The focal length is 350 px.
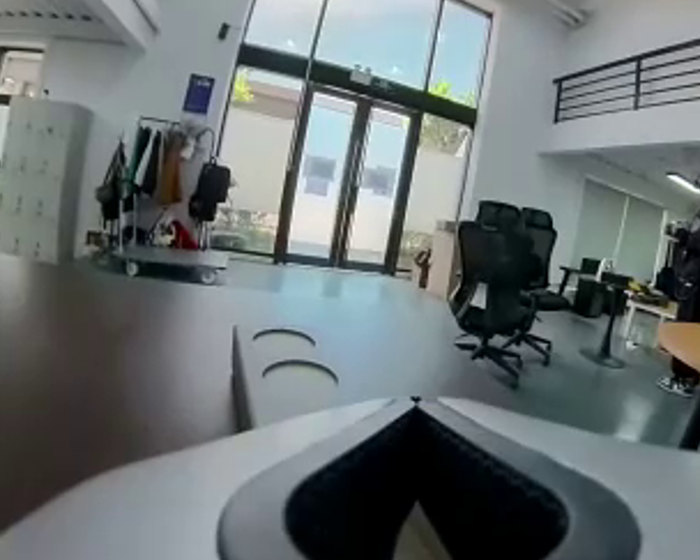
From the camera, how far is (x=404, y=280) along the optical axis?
504.3 centimetres

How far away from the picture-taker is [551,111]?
4758 millimetres

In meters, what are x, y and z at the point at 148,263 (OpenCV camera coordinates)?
(-2.129, -0.125, 3.545)

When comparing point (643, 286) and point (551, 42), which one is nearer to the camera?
point (643, 286)

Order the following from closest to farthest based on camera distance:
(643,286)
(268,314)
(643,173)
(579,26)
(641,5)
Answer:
(268,314) < (643,286) < (641,5) < (579,26) < (643,173)

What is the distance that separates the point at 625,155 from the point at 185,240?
650.7 cm

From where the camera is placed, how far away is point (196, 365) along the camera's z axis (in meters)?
0.54

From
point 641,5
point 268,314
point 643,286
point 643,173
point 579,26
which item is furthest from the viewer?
point 643,173

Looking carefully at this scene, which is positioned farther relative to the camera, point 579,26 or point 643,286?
point 579,26

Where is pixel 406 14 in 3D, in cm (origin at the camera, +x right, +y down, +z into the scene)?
(70.6, -390.0, 420.9)

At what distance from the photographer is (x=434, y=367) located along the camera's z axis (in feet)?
2.19

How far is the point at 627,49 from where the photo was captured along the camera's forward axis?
3.27m

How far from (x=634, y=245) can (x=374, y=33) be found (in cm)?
656.3

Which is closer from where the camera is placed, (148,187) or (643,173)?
(148,187)

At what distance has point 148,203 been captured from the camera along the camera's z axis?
365.3 centimetres

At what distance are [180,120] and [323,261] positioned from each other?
2.58 metres

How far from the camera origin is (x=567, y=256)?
5.62 m

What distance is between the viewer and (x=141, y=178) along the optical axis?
3499mm

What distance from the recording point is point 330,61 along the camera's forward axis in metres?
4.20

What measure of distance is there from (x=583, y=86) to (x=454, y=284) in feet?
12.61

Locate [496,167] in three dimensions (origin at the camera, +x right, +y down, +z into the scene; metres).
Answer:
(2.232, -1.729, 4.847)

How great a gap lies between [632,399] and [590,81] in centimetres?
469.0

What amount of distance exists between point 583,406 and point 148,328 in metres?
2.47
